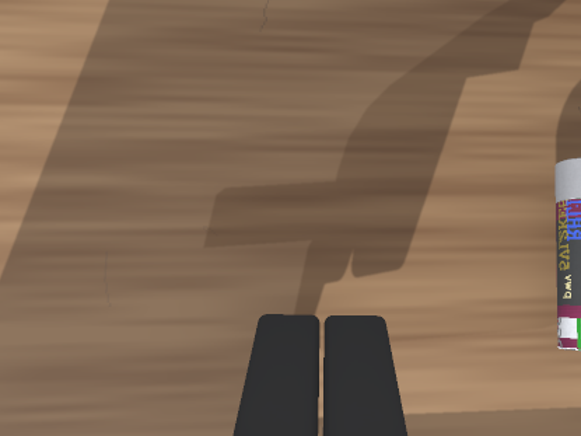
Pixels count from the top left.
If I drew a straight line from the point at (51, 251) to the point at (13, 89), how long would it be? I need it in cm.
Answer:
approximately 4.6 centimetres
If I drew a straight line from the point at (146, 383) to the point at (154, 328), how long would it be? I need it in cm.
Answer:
approximately 1.3 centimetres
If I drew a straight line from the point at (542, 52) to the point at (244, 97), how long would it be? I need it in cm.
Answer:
approximately 9.2 centimetres
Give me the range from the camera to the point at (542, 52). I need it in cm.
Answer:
approximately 17.2 centimetres
